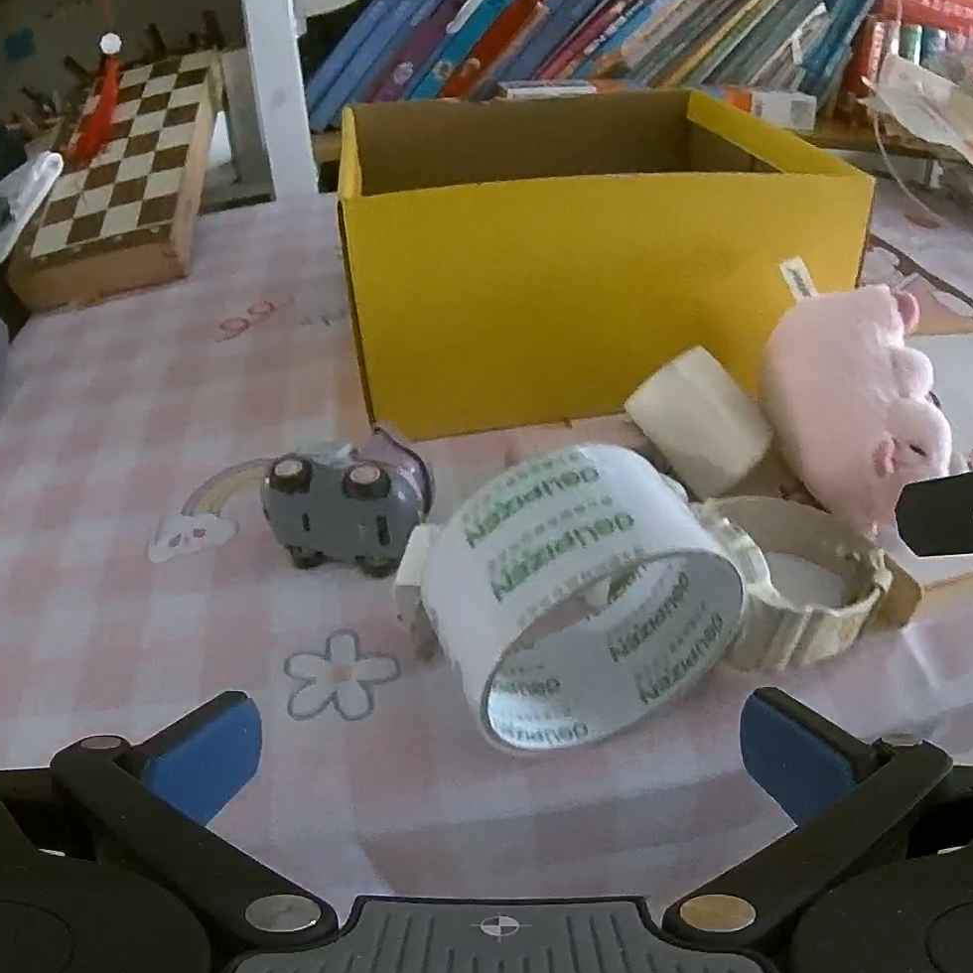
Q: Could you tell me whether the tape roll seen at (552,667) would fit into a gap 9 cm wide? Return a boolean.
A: true
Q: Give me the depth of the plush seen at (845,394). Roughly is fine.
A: approx. 27 cm
